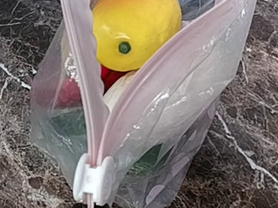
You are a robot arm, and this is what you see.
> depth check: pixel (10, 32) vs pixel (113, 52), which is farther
pixel (10, 32)
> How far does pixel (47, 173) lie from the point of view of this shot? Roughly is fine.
0.33m
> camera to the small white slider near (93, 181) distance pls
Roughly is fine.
0.09m
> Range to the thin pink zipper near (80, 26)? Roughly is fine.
0.11m
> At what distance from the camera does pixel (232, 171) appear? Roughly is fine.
0.35m
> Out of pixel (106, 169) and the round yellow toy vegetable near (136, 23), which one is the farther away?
the round yellow toy vegetable near (136, 23)
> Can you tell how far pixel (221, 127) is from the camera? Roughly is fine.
0.38m
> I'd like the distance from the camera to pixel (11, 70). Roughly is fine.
0.40m
